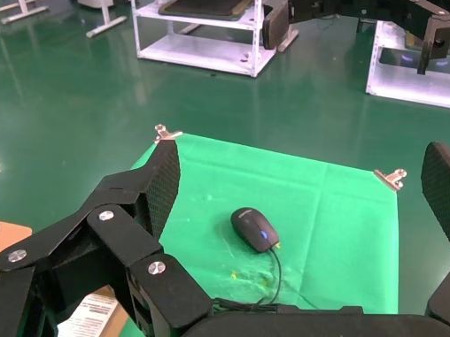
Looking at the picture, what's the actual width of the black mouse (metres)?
0.055 m
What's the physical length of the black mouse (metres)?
0.098 m
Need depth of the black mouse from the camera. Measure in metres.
0.695 m
